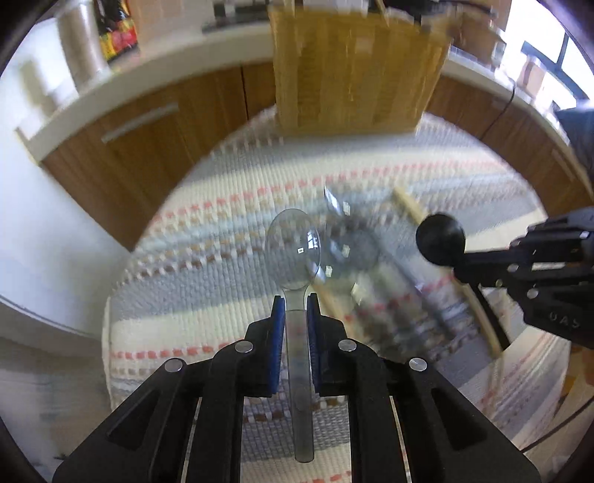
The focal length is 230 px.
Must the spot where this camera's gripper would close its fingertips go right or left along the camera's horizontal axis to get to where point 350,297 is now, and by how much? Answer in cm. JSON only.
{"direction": "right", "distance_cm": 4.0}

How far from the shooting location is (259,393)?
6.5 centimetres

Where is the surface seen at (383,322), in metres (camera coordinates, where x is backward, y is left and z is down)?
(-0.153, -0.064, 0.056)

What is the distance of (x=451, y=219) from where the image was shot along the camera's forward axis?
0.12 m

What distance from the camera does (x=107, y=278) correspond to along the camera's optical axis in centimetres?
37.9

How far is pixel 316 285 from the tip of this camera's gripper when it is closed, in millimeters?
38

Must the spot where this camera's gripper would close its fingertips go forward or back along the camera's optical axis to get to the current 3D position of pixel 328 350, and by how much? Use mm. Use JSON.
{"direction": "back", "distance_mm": 54}

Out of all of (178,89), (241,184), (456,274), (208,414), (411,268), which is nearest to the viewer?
(208,414)

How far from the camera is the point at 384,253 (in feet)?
0.58

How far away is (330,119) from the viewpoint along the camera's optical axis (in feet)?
0.70

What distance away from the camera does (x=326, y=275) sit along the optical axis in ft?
0.56

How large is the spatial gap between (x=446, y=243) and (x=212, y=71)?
34.0 cm

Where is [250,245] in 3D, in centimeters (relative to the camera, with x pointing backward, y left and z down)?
(-18.0, 3.7, -0.1)

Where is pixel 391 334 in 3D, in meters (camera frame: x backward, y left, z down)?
(-0.149, -0.069, 0.065)

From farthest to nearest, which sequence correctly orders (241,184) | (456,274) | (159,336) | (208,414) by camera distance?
(241,184), (159,336), (456,274), (208,414)

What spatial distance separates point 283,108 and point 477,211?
0.794 ft

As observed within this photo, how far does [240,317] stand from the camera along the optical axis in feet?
0.51

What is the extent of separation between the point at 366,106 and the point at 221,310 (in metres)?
0.24

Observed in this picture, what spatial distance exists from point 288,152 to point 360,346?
0.20m

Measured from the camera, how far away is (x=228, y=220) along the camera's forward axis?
0.19 m

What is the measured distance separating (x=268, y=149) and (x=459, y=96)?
0.56 metres

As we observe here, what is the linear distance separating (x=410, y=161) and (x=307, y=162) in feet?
0.40

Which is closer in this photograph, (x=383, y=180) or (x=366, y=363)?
(x=366, y=363)

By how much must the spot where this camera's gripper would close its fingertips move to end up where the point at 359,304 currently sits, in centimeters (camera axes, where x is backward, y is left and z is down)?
(-2.9, -4.6, 0.8)

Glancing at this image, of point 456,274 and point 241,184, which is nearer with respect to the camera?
point 456,274

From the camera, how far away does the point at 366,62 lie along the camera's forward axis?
0.15m

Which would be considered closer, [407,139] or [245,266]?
[245,266]
